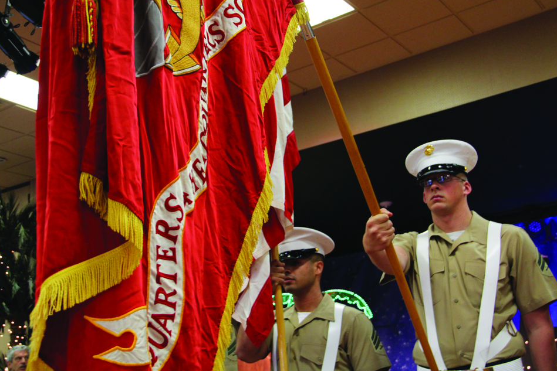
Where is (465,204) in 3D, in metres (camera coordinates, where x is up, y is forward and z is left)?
(-0.08, 2.24, -0.78)

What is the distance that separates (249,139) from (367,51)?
3.77 m

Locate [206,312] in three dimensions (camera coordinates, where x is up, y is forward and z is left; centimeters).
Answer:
(-29, 124, 17)

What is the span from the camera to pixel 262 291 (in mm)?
1586

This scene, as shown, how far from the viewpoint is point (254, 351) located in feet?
6.82

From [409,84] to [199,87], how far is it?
13.4 feet

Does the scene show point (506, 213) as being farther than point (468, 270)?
Yes

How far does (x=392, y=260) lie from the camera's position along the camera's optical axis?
1.64 meters

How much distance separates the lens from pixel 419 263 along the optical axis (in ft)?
6.98

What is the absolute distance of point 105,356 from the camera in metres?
0.91

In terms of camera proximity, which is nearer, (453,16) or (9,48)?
(9,48)

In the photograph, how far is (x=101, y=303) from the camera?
94 centimetres

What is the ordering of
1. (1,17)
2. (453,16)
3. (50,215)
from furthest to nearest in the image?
(453,16) > (1,17) > (50,215)

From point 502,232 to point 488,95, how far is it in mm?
2916

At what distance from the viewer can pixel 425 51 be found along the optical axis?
16.6 ft

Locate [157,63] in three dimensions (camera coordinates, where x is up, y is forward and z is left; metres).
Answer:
(0.27, 1.15, 0.26)

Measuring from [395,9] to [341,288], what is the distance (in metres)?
4.58

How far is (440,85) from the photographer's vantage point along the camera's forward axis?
494 centimetres

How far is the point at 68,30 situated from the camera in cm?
105

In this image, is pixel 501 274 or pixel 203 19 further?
pixel 501 274

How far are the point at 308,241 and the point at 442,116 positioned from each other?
261 centimetres

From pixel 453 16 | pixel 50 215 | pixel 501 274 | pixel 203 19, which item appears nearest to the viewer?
pixel 50 215

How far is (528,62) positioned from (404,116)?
1.14m
